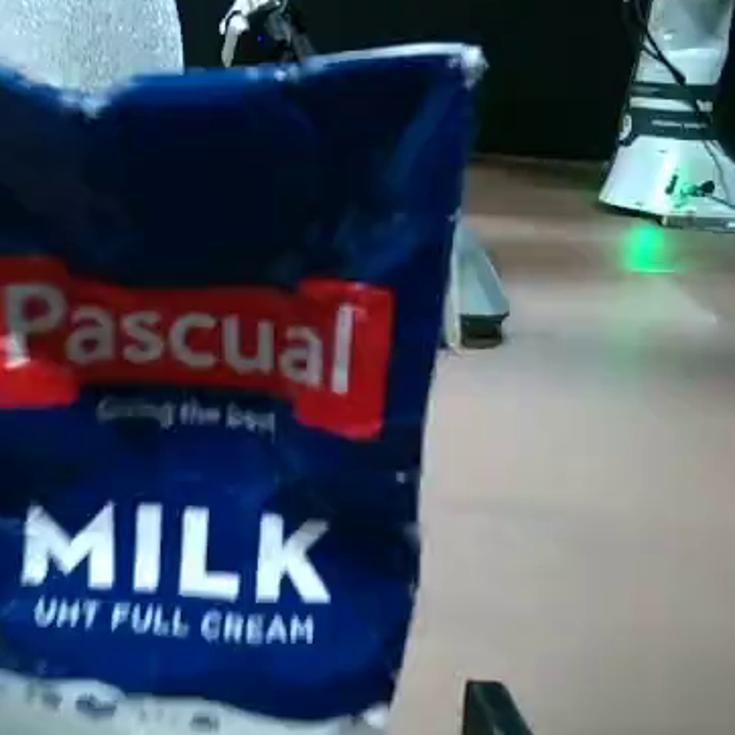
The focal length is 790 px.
- to point at the milk seen at (195, 447) how must the gripper move in left right and up down
- 0.2 centimeters to the left; 5.5 centimeters up
